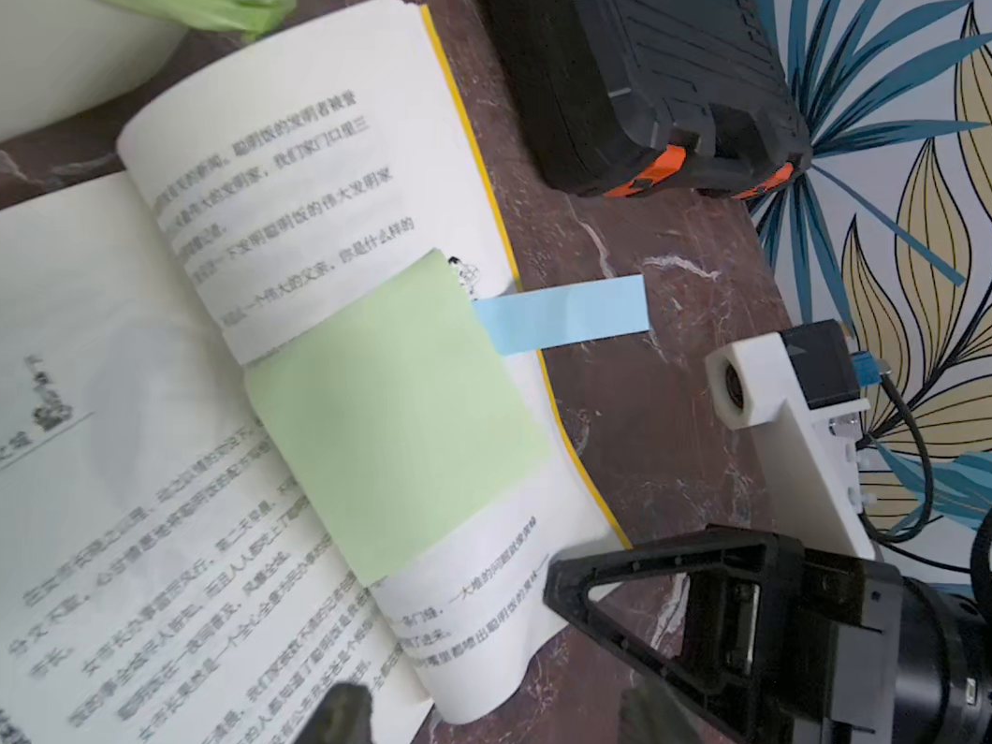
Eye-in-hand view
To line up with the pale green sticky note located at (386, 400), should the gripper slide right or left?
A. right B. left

B

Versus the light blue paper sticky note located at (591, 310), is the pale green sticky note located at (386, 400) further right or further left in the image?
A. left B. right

A

